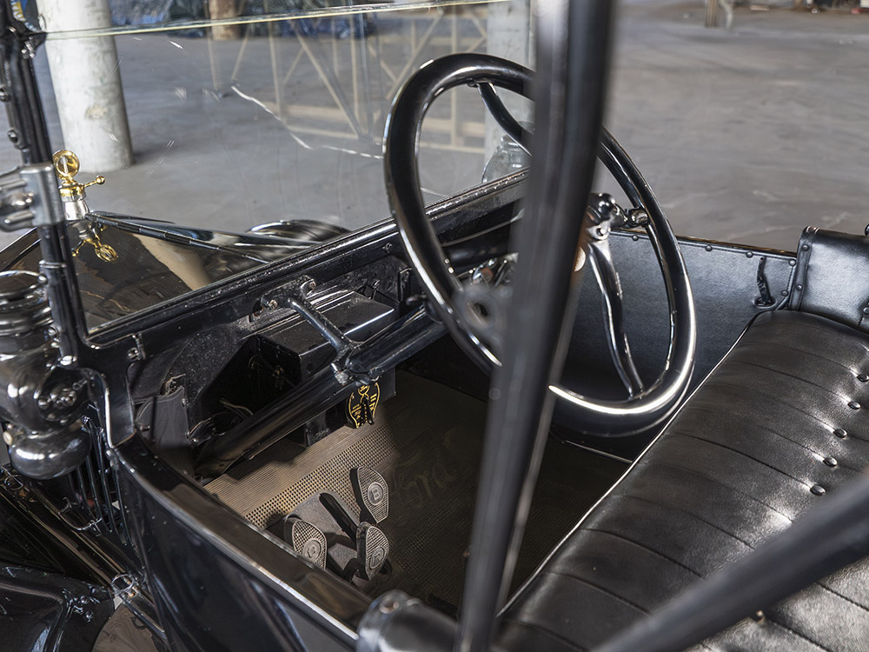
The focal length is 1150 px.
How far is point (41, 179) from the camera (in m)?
1.037
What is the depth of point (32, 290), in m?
1.115
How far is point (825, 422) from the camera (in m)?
1.425
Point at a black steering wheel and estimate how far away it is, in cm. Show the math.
Position in the image: (457, 291)
Endpoints: (402, 88), (673, 409)
Span in pixels = √((673 - 402)² + (409 - 88)²) = 420 px
Actual span ≈ 39.0 cm
Distance = focal length × actual span / span in pixels = 1150 × 39.0 / 420 = 106.8 cm
